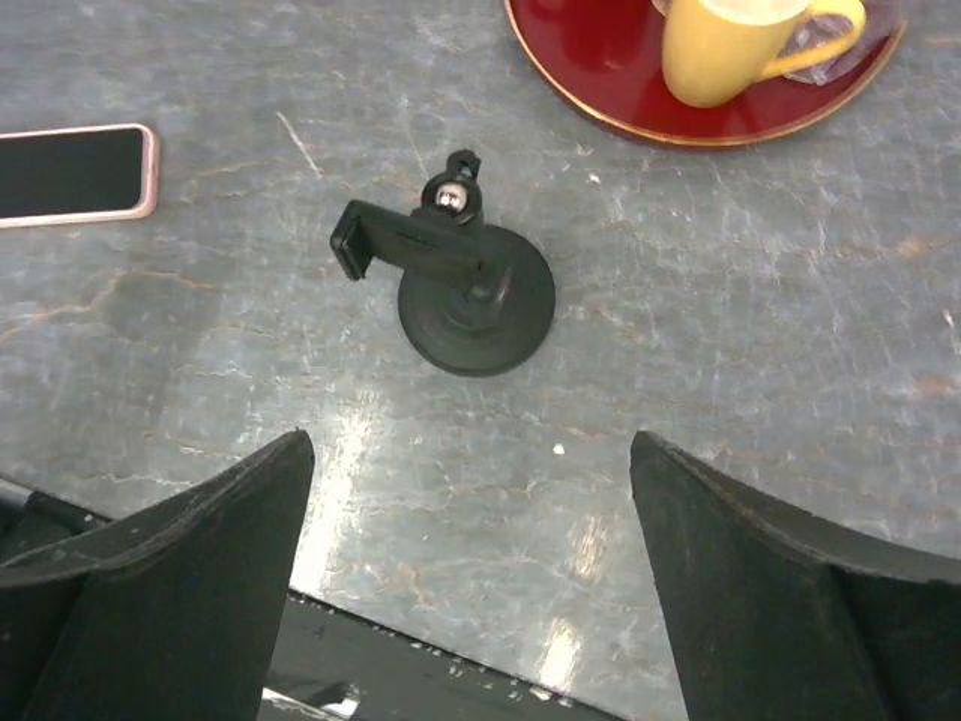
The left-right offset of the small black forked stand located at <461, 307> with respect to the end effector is 0.8 cm to the left.
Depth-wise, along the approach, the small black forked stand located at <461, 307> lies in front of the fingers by 21.1 cm.
